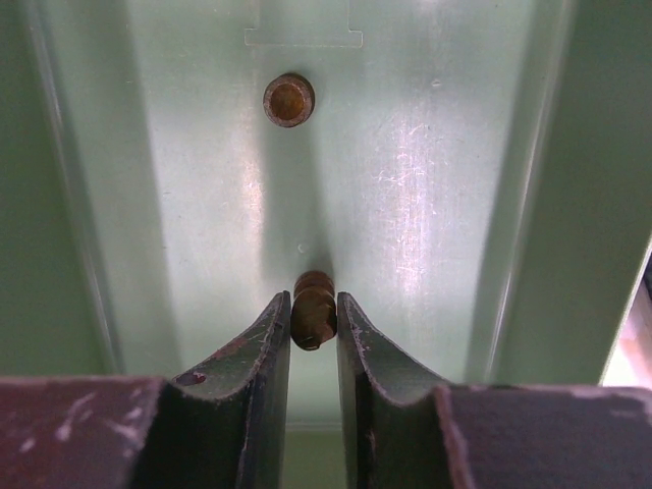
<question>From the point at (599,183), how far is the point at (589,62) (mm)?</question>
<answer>Looks like 40 mm.</answer>
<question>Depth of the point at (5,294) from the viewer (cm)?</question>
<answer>Roughly 11.8 cm from the viewpoint.</answer>
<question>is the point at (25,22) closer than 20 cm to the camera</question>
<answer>yes</answer>
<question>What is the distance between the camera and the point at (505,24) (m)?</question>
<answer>0.134 m from the camera.</answer>
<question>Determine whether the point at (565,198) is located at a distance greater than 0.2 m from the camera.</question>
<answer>no</answer>
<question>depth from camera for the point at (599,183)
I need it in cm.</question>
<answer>It's roughly 12.0 cm from the lens.</answer>
